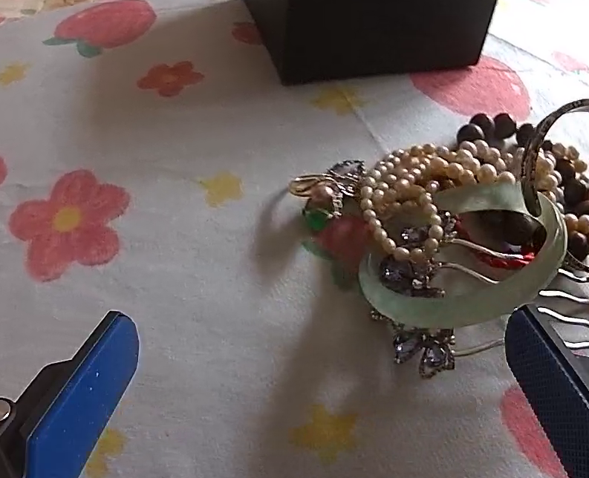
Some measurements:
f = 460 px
1. camera to the spot at pixel (559, 257) distance pls
I need it in cm. Round it.
Around 13 cm.
2. camera to the spot at pixel (539, 381) distance pls
I need it in cm. Round it.
Around 9 cm.
3. camera to the spot at pixel (261, 263) distance pls
I need it in cm. Round it.
Around 17 cm.
4. camera to the spot at pixel (563, 4) distance pls
I need it in cm. Round it.
Around 35 cm.
5. camera to the spot at pixel (345, 286) distance pls
I need it in cm. Round it.
Around 16 cm.
6. camera to the spot at pixel (217, 292) distance pls
I need it in cm. Round it.
Around 16 cm.
7. I want to know how far the spot at pixel (539, 381) is from the spot at pixel (559, 257). I need it in cm. Round it.
Around 6 cm.
8. Work out how far the spot at pixel (217, 292) is from the spot at pixel (563, 4). I need it in cm. Round it.
Around 43 cm.
